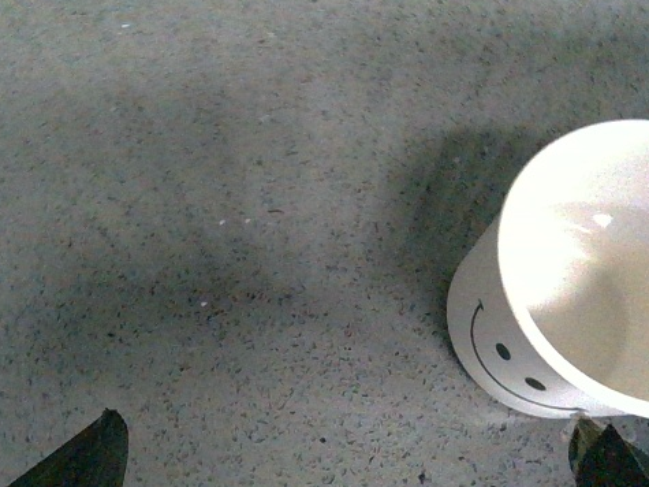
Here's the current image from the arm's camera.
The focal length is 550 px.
Prompt: What's the spacing between the jaw tips and the mug located at (603, 274)?
Response: Estimated at 0.197 meters.

